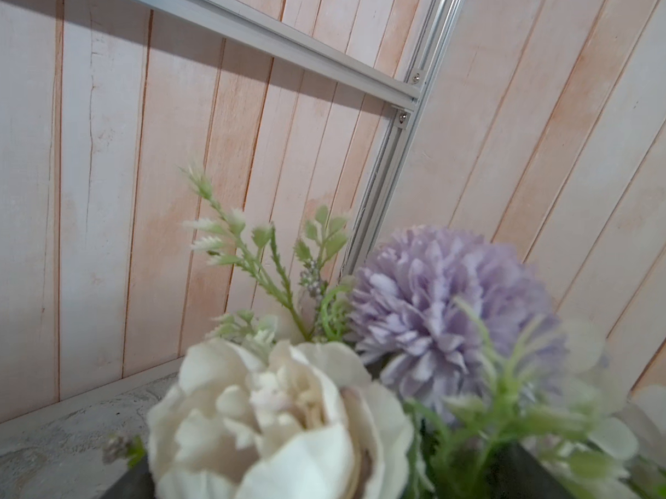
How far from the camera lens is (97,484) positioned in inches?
12.50

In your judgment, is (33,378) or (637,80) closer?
(33,378)

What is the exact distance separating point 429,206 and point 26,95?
1.799 ft

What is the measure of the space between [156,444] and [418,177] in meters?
0.626

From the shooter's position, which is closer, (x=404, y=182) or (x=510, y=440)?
(x=510, y=440)

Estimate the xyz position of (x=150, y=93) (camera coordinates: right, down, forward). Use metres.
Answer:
(-0.173, -0.138, 0.345)

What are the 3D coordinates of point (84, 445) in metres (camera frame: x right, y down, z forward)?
(-0.231, 0.170, 0.342)

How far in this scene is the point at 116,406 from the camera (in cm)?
38.5

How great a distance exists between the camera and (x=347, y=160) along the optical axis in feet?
2.000

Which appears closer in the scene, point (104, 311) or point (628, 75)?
point (104, 311)

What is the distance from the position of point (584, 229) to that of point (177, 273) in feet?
1.809

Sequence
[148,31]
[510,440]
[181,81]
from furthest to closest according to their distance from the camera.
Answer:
1. [181,81]
2. [148,31]
3. [510,440]

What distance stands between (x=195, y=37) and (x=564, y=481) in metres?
0.408

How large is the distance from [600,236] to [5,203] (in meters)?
0.669

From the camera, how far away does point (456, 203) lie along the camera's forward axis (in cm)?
62.0

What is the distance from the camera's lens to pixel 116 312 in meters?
0.407

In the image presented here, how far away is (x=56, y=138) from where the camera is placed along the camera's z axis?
0.304 meters

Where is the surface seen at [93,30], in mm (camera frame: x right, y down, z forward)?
(-194, -166, 294)

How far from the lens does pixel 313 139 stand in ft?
1.738

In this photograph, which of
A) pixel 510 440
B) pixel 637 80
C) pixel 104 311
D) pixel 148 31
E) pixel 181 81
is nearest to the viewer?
pixel 510 440

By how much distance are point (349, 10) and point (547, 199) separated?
14.76 inches

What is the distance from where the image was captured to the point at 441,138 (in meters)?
0.621

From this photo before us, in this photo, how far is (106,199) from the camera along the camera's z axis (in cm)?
35.3
